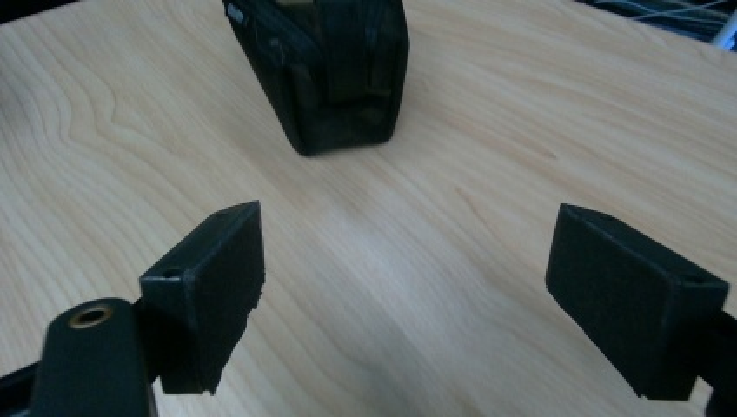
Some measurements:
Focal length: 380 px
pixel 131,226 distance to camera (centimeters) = 18.5
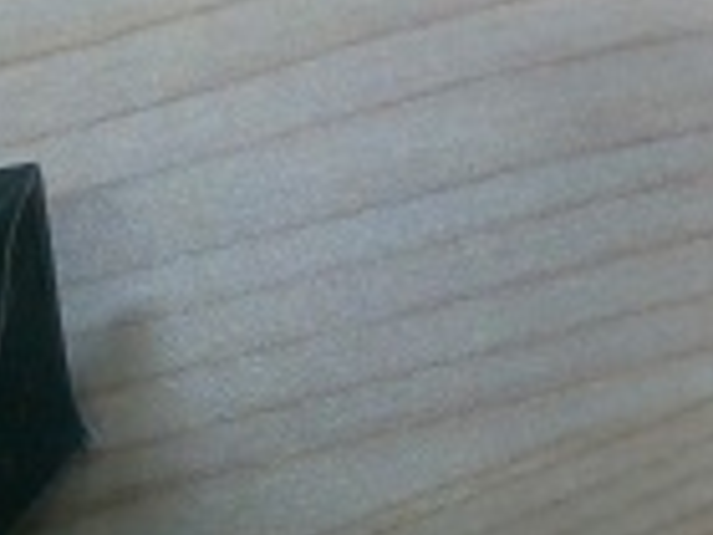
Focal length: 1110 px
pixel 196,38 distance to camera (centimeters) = 11.6
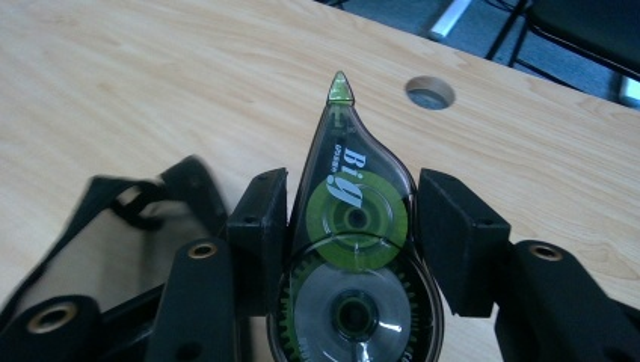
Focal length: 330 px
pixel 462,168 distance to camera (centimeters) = 27.3
